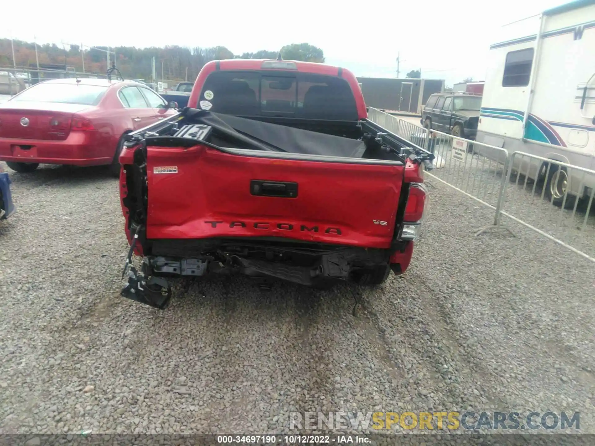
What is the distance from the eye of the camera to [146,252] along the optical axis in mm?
3287

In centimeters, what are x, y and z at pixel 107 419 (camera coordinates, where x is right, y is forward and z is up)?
(-106, 246, -110)

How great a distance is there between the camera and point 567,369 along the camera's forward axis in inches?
126

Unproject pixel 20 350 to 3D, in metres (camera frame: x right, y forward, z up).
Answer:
(-1.89, 3.02, -0.87)

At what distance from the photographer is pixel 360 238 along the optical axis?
10.5 ft

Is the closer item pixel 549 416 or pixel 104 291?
pixel 549 416

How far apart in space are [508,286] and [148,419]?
12.0 feet

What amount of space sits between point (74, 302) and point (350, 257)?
2.30m

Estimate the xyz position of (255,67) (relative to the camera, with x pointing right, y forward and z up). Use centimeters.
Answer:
(-47, 500, 176)

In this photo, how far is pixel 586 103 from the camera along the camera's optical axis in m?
6.75

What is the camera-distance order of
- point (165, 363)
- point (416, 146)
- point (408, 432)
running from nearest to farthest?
point (408, 432)
point (165, 363)
point (416, 146)

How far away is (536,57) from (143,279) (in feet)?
26.5

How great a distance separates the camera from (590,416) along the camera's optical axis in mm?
2719

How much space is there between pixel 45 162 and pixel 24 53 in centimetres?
3174

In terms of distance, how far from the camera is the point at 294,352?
10.5 feet

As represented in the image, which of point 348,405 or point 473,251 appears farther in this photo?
point 473,251

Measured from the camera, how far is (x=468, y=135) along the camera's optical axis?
49.7 feet

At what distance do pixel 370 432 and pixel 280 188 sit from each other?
1613 millimetres

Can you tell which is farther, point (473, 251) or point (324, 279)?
point (473, 251)

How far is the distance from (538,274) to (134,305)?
4.21 metres

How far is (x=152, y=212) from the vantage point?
10.2 feet

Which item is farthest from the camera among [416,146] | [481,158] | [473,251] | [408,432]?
[481,158]

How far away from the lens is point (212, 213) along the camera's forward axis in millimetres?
3145
